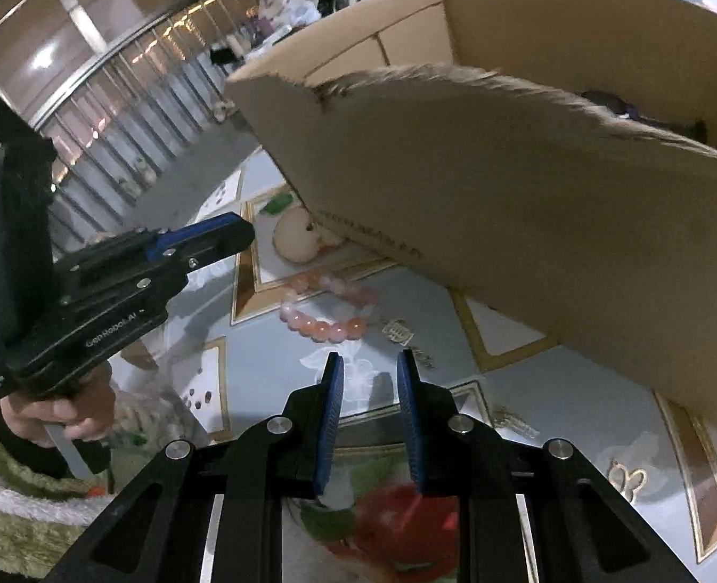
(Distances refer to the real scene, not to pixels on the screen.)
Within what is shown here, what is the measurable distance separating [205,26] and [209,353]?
8.808 ft

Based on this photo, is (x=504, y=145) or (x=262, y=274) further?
(x=262, y=274)

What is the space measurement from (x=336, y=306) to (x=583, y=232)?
112 millimetres

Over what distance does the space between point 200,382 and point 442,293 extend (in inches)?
5.38

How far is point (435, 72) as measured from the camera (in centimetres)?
6.5

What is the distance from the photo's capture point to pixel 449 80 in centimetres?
6.4

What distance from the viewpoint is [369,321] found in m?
0.14

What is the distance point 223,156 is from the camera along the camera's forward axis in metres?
1.58

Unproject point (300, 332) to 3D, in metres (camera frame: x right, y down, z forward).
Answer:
(-0.028, 0.020, 0.155)

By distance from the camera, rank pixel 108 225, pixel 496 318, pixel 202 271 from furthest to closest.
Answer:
pixel 108 225 > pixel 202 271 > pixel 496 318

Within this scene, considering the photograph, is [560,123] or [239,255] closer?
[560,123]

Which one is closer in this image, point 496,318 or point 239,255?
point 496,318

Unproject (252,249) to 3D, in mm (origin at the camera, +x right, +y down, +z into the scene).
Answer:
(-69, -27, 204)

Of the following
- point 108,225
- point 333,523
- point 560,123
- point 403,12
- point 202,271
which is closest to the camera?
point 560,123

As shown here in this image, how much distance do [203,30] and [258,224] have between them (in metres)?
2.59

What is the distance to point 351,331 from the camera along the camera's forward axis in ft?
0.48

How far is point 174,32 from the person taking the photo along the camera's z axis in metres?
1.50

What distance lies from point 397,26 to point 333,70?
0.06 m

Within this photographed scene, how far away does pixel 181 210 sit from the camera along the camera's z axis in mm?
1434

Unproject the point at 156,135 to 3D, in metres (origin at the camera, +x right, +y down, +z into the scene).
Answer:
(-1.448, -1.095, 1.815)

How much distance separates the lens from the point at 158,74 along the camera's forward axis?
160.8cm

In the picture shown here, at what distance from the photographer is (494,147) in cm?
7.2

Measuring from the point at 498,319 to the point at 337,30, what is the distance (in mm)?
160
